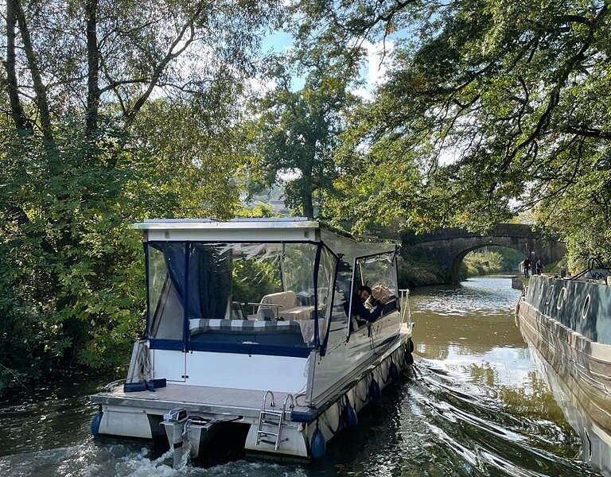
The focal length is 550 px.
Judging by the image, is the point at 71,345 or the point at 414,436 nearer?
the point at 414,436

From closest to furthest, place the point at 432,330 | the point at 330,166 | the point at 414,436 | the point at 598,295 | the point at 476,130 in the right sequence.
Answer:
1. the point at 414,436
2. the point at 598,295
3. the point at 476,130
4. the point at 432,330
5. the point at 330,166

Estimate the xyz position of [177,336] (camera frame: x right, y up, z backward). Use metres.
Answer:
(-1.78, -1.37, -7.71)

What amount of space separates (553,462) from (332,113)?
113 feet

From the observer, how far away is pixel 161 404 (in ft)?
22.0

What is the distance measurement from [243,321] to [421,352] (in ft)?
29.9

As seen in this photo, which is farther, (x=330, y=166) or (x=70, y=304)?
(x=330, y=166)

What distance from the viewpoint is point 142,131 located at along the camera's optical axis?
13.5 metres

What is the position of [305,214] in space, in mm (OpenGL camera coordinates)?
(29, 1741, -39719)

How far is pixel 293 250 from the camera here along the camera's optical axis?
7.39m

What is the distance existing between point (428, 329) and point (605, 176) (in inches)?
380

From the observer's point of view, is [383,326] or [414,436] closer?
[414,436]

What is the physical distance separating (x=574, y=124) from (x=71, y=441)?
998 centimetres

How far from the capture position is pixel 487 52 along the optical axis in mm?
7469

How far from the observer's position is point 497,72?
348 inches

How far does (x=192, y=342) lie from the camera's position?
7.56m

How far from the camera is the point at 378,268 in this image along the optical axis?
11141mm

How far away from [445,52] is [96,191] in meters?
6.89

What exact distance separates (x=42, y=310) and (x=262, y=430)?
21.1 ft

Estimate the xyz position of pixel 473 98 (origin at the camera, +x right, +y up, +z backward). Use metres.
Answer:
(3.38, 2.80, -11.12)

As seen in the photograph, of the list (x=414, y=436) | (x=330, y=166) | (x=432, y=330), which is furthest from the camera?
(x=330, y=166)

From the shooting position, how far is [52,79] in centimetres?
1207

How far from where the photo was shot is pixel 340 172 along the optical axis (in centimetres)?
2838
